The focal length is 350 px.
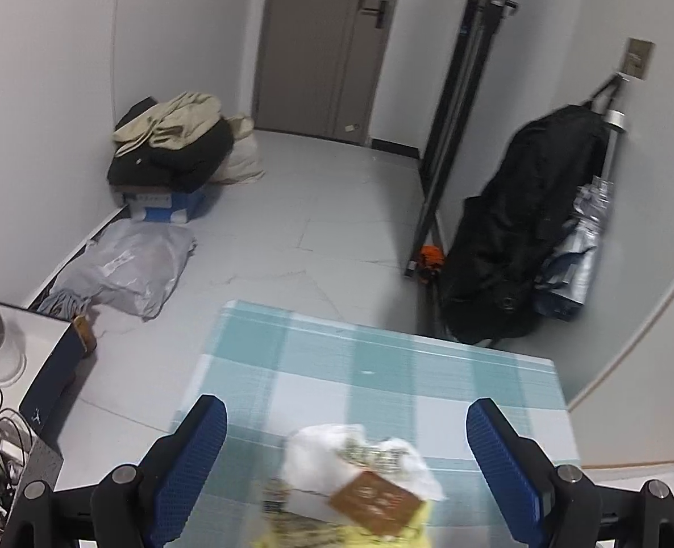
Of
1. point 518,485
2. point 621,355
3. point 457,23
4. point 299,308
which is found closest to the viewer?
point 518,485

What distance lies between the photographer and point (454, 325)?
0.629 meters

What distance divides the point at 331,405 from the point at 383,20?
238.7 cm

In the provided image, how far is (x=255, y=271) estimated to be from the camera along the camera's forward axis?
3.716ft

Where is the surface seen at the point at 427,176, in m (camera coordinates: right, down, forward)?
(0.540, -0.597, 2.016)

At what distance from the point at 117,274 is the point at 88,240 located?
32.4cm

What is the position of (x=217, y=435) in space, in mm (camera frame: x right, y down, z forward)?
(-38, 50, 98)

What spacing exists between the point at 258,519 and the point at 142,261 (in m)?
0.852

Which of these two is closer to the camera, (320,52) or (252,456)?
(252,456)

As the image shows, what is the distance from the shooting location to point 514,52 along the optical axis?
82.0 cm

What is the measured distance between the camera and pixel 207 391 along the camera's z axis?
312 mm

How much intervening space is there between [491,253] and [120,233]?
1.056m

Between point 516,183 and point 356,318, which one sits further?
point 356,318

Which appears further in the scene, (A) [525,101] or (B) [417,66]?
(B) [417,66]

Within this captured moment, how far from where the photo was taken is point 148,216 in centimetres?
125.5

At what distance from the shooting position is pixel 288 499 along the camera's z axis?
231 mm

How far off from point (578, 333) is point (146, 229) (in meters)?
1.172

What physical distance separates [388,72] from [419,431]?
2.344 meters

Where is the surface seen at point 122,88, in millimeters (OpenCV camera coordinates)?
(-786, -712, 987)

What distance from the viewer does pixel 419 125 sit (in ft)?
7.473

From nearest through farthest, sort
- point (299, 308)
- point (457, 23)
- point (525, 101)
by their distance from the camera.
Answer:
point (525, 101)
point (299, 308)
point (457, 23)

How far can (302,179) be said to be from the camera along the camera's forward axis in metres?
1.759

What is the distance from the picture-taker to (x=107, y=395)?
2.232 feet
